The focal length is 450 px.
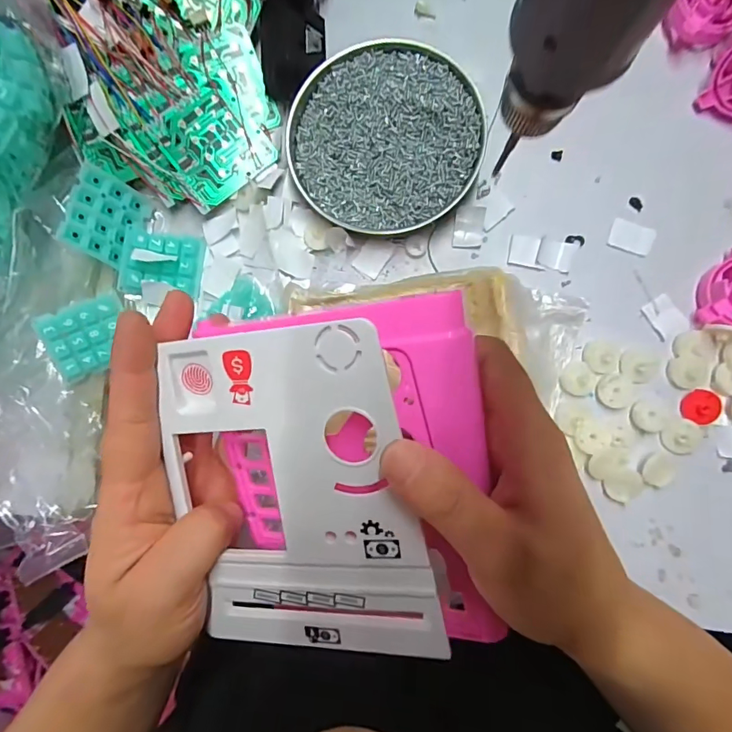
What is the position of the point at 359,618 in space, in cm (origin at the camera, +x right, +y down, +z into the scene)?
(-0.3, 10.7, 19.0)

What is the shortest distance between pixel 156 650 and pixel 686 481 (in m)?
0.325

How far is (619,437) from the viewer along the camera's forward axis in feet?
0.987

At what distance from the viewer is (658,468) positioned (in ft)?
0.980

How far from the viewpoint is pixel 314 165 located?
327 mm

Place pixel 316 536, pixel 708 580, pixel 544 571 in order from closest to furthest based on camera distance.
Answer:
1. pixel 544 571
2. pixel 316 536
3. pixel 708 580

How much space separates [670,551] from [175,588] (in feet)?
1.004

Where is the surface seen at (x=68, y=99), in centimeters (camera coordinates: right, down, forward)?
(-21.0, -18.8, 31.8)

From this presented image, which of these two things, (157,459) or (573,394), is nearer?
(157,459)

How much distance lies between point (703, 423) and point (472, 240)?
19.7 cm

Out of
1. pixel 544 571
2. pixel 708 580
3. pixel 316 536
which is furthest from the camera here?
pixel 708 580

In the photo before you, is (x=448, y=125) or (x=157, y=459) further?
(x=448, y=125)

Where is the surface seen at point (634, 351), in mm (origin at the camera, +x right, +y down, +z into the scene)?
(185, -10, 309)

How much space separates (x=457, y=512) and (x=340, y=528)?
5.4 centimetres

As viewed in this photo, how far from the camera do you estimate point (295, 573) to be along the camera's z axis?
194 millimetres

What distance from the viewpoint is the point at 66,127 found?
31.5 cm

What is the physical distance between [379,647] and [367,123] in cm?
32.2

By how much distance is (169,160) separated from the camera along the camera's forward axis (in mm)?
326

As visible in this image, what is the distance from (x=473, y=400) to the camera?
18.1 centimetres

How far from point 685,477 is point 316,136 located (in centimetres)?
34.9

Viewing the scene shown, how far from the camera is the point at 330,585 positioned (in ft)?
0.625

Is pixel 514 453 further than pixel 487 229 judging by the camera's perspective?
No

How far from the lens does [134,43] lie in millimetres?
313
